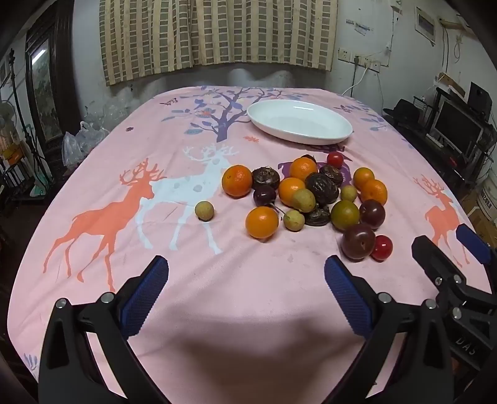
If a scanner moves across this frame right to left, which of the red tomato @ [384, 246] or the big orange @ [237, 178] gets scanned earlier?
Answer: the red tomato
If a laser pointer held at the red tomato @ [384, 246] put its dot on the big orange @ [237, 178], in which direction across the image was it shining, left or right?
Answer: left
